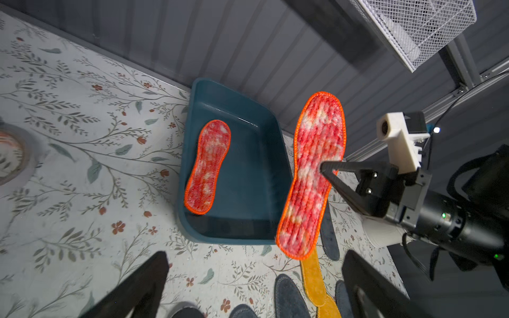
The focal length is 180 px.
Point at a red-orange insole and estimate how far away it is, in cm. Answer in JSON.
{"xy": [214, 139], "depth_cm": 41.8}
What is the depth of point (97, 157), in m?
0.282
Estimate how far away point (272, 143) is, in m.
0.495
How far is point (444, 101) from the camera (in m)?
0.613
